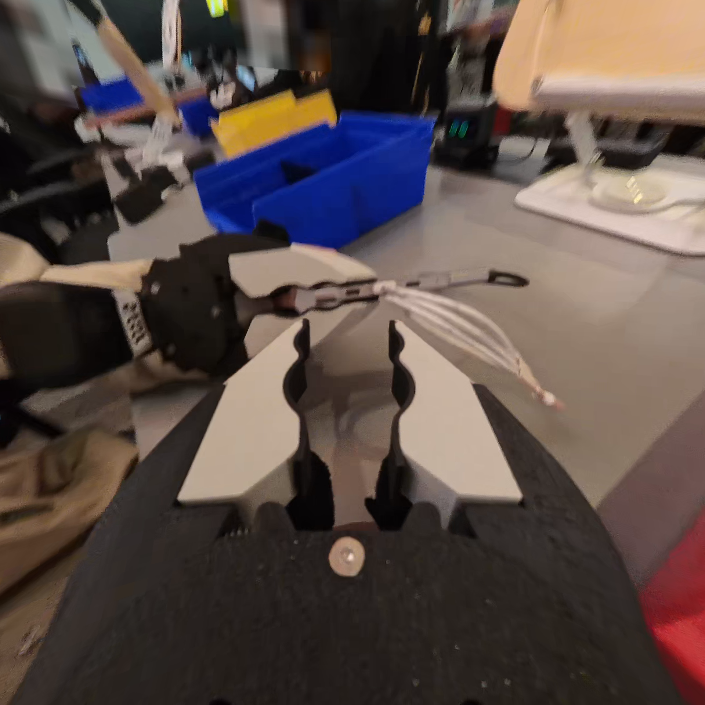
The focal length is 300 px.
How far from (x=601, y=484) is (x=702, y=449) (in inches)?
2.69

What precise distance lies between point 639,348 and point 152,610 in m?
0.33

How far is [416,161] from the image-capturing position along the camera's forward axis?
16.25 inches

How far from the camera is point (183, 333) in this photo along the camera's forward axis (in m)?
0.20

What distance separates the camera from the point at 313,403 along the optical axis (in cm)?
25.6

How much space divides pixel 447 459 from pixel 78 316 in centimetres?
15.2

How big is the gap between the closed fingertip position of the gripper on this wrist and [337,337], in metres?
0.15

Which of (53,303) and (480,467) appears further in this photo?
(53,303)

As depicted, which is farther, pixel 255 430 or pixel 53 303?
pixel 53 303

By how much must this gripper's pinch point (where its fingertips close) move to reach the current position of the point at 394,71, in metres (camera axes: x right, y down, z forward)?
(0.154, -1.016, 0.933)

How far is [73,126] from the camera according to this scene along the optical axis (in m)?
1.55

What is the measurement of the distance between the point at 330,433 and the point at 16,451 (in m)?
0.30

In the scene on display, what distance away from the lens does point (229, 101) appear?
0.97 meters

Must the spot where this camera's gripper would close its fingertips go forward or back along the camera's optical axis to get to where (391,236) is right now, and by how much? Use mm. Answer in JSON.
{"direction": "forward", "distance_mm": 268}

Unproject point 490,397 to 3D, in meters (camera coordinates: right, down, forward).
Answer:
(0.041, 0.013, 0.088)

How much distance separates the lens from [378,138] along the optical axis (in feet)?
1.56

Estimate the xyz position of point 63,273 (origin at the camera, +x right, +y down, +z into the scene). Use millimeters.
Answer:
(-262, -72, 268)

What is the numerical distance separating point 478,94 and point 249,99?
2776mm

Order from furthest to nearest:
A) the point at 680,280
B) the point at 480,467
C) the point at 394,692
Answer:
1. the point at 680,280
2. the point at 480,467
3. the point at 394,692

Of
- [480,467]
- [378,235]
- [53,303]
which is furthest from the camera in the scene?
[378,235]

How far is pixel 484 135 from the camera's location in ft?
1.63

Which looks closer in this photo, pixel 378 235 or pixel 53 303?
pixel 53 303

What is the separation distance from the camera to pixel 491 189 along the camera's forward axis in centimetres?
46.1

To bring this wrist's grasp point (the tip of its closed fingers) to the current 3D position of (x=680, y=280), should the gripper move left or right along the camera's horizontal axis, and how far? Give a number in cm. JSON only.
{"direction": "right", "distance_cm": 30.6}

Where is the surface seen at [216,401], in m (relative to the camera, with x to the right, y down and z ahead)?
(-0.040, 0.014, 0.087)

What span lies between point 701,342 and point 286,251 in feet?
1.05

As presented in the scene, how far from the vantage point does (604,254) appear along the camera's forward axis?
318 mm
